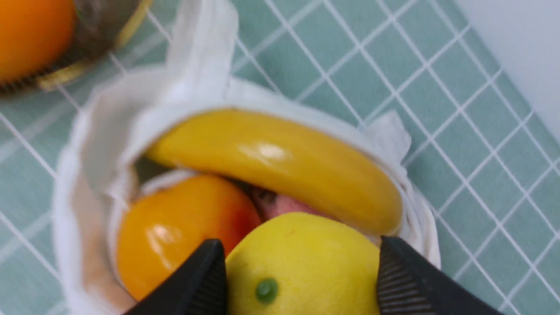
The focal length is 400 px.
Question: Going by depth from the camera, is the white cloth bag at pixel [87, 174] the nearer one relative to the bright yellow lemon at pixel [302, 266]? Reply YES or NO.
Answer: NO

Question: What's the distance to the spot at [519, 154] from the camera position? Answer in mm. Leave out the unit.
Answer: 361

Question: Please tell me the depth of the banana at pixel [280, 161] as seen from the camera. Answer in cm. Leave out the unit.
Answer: 18.9

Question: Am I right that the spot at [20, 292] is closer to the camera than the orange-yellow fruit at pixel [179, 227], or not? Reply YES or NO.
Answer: NO

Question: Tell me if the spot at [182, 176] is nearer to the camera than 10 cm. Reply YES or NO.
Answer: NO

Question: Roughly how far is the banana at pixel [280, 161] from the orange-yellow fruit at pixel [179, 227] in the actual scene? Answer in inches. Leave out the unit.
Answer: 2.2

